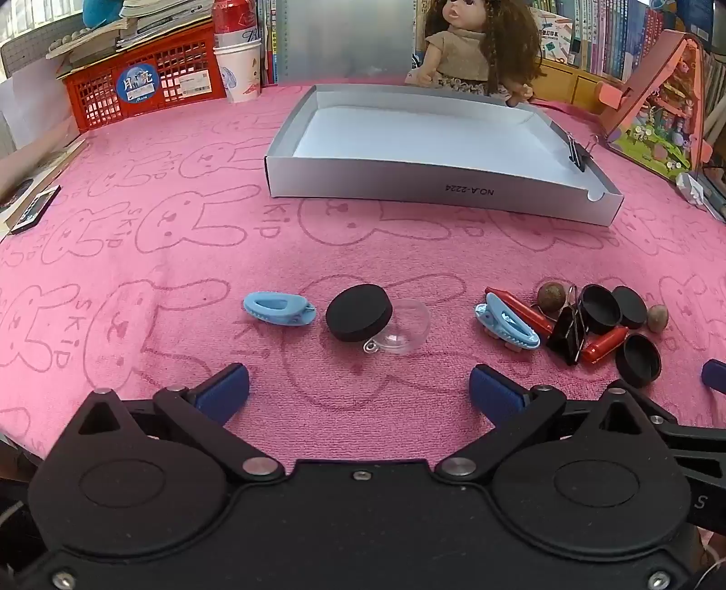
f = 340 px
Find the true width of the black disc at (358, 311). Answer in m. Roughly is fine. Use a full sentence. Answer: The real width of the black disc at (358, 311) is roughly 0.03 m.
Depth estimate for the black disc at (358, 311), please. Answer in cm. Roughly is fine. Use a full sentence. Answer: Along the camera's viewing axis, the black disc at (358, 311) is 17 cm out.
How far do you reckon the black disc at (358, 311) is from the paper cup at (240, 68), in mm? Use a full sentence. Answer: The estimated distance from the paper cup at (240, 68) to the black disc at (358, 311) is 457 mm.
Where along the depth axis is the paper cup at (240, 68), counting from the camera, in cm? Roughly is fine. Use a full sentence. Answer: Looking through the camera, the paper cup at (240, 68) is about 41 cm away.
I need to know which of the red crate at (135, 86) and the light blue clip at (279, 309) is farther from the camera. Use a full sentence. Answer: Measured from the camera, the farther of the red crate at (135, 86) and the light blue clip at (279, 309) is the red crate.
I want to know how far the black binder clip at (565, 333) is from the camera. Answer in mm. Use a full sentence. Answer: Along the camera's viewing axis, the black binder clip at (565, 333) is 157 mm out.
